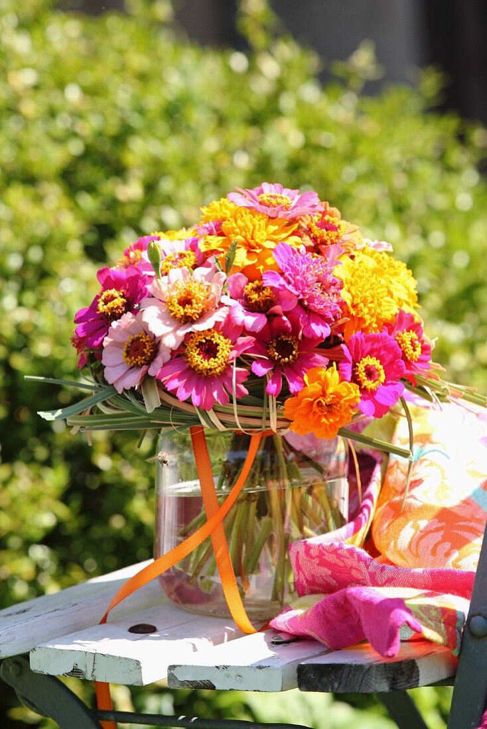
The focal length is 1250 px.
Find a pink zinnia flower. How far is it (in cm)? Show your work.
Location: (208, 366)
Edge pixels: (176, 396), (241, 333)
Apparent span = sqrt((241 - 176)^2 + (396 - 333)^2) = 91 px
True span ≈ 6.1 cm
Depth = focal length * true span / apparent span = 1250 * 6.1 / 91 = 83.8 cm
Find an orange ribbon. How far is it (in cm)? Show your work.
Location: (191, 545)
Edge pixels: (108, 728), (255, 433)
Apparent span = sqrt((255 - 108)^2 + (728 - 433)^2) = 330 px
True span ≈ 23.7 cm
Depth = focal length * true span / apparent span = 1250 * 23.7 / 330 = 89.8 cm
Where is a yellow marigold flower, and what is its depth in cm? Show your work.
Location: (252, 240)
Edge pixels: (199, 245), (298, 236)
Apparent span = sqrt((298 - 199)^2 + (245 - 236)^2) = 99 px
True span ≈ 7.1 cm
Depth = focal length * true span / apparent span = 1250 * 7.1 / 99 = 89.6 cm
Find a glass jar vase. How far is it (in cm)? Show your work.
Location: (254, 518)
Edge pixels: (160, 581), (343, 441)
Apparent span = sqrt((343 - 160)^2 + (581 - 441)^2) = 230 px
True span ≈ 17.1 cm
Depth = focal length * true span / apparent span = 1250 * 17.1 / 230 = 92.9 cm
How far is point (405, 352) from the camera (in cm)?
87.6
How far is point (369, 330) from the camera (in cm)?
87.0
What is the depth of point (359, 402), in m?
0.85
